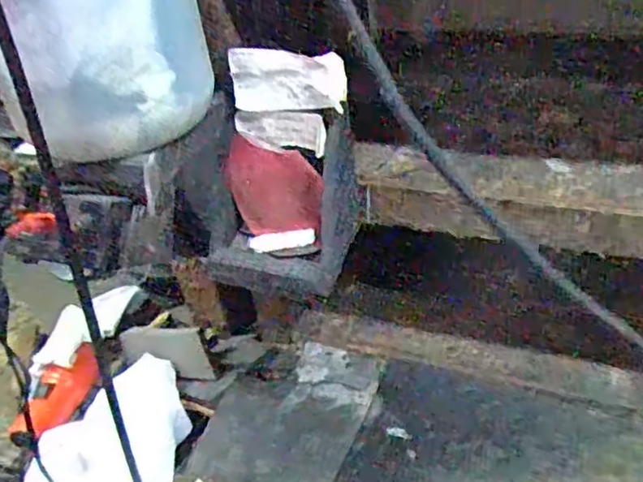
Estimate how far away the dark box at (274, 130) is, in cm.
48.5
